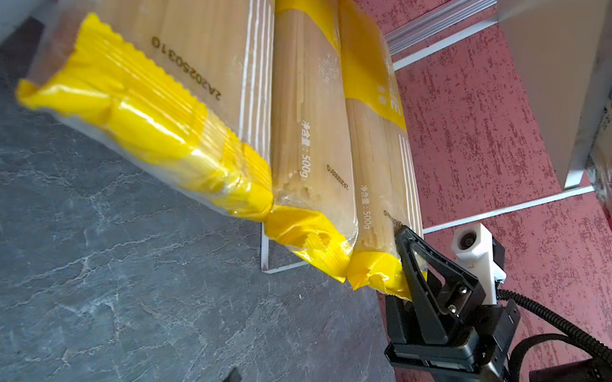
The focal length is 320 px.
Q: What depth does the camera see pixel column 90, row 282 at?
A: 25.2 cm
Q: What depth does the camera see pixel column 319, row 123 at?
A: 18.4 cm
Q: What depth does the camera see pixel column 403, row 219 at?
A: 22.6 cm
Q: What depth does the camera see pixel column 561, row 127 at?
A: 19.4 cm
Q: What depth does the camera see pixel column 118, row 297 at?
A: 26.3 cm
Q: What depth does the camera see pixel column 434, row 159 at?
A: 67.1 cm
